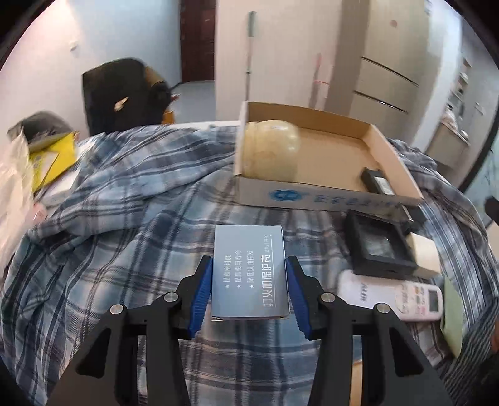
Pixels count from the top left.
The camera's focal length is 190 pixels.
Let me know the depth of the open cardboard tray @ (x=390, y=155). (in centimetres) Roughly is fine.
approximately 23cm
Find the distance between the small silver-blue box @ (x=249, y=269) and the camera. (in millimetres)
approximately 111mm
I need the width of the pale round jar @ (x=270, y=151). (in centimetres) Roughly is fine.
approximately 5cm
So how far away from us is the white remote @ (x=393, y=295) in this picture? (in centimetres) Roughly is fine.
approximately 12cm
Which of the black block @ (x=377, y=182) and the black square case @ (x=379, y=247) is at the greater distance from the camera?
the black block
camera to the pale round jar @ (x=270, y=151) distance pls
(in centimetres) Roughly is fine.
approximately 15cm
